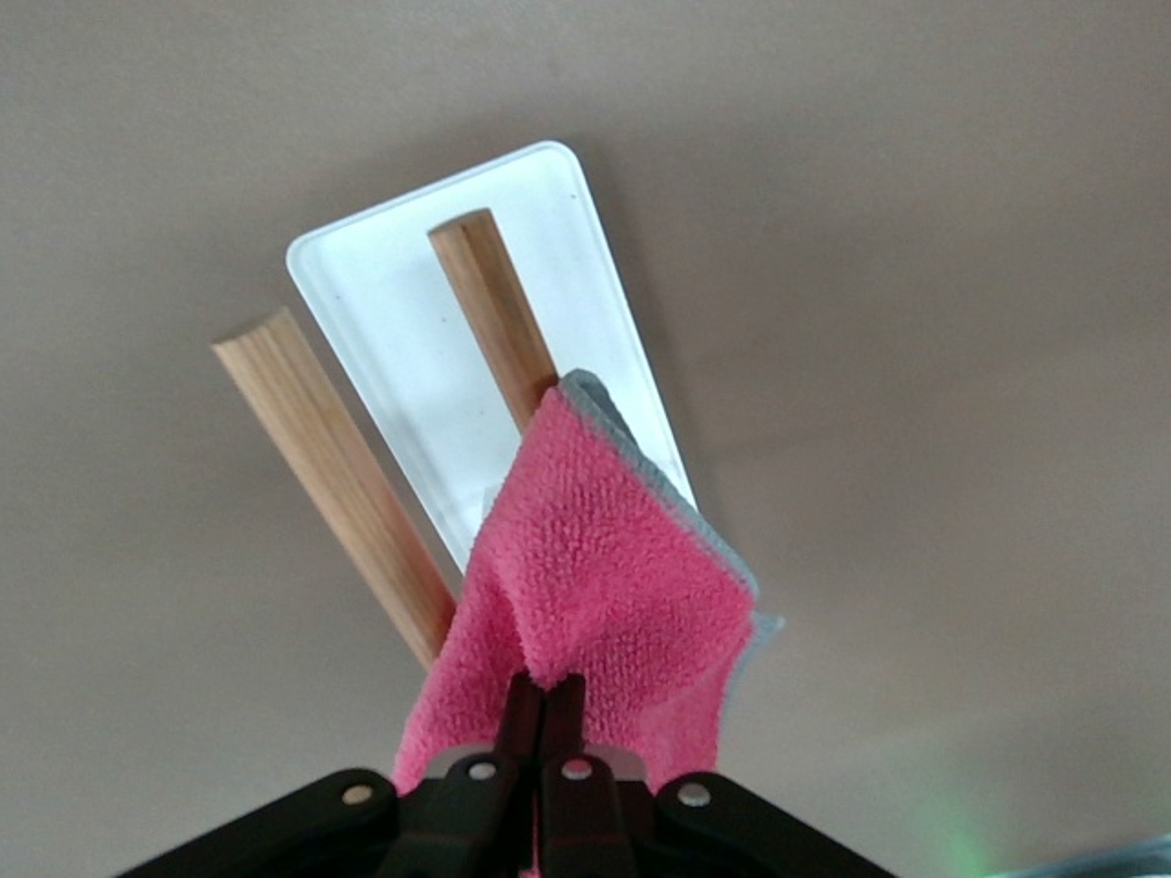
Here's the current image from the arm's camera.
The span of the wooden rails seen at (x=337, y=478) from edge to edge is 1.5 centimetres.
The vector from the cloth seen at (x=595, y=595) to the wooden rails seen at (x=337, y=478) has a length of 6.0 centimetres.
